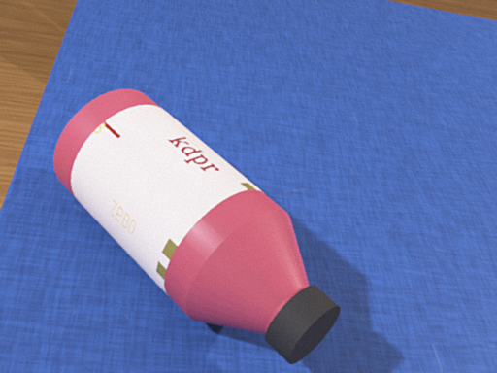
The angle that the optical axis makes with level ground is 39°.
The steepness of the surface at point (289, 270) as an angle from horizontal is 32°.
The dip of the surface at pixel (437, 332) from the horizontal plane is 0°.
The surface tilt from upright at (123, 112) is 81°.
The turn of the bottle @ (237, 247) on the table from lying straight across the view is 46°.
